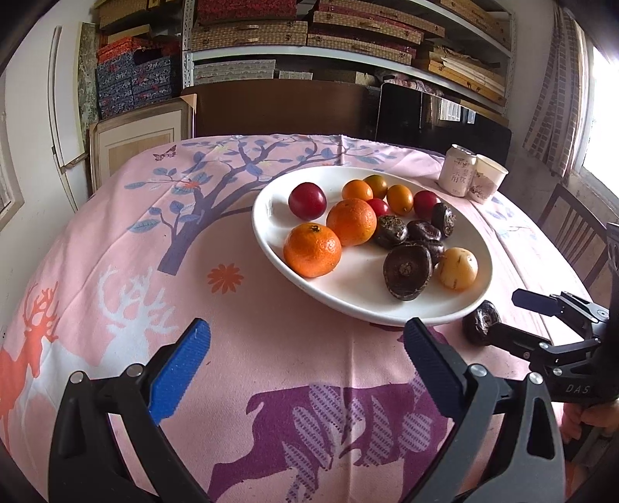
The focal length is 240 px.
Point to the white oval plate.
column 270, row 216
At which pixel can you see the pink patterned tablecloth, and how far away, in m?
column 115, row 216, 0.24 m
